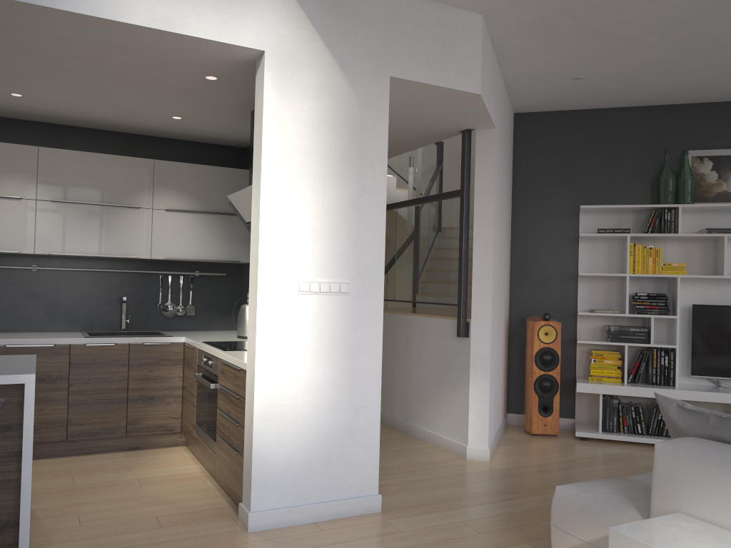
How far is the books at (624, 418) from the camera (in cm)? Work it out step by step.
Opposite edges: (622, 403), (626, 433)
Physical span ≈ 26.9 cm
Apparent span = √((626 - 622)² + (433 - 403)²) = 30 px
Focal length ≈ 630 px
Depth = focal length · physical span / apparent span = 630 · 26.9 / 30 = 564.9 cm
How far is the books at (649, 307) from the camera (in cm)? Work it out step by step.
Opposite edges: (634, 306), (669, 308)
Physical span ≈ 30.9 cm
Apparent span = √((669 - 634)² + (308 - 306)²) = 35 px
Depth = focal length · physical span / apparent span = 630 · 30.9 / 35 = 556.2 cm
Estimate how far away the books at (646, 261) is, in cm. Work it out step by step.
Opposite edges: (646, 245), (645, 274)
Physical span ≈ 25.6 cm
Apparent span = √((646 - 645)² + (274 - 245)²) = 29 px
Depth = focal length · physical span / apparent span = 630 · 25.6 / 29 = 556.1 cm
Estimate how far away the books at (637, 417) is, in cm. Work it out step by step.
Opposite edges: (635, 403), (639, 434)
Physical span ≈ 27.1 cm
Apparent span = √((639 - 635)² + (434 - 403)²) = 31 px
Depth = focal length · physical span / apparent span = 630 · 27.1 / 31 = 550.7 cm
